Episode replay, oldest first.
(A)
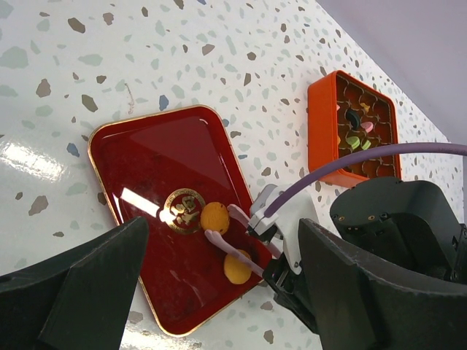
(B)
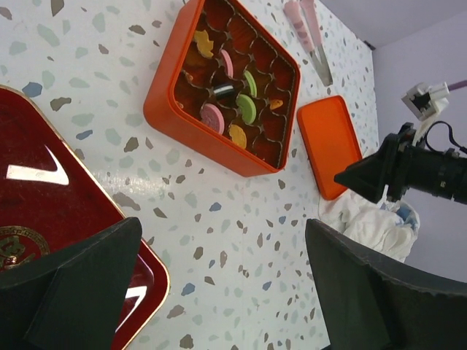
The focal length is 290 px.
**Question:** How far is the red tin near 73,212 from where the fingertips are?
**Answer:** 6.9 in.

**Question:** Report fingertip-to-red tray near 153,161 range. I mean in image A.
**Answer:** 8.4 in.

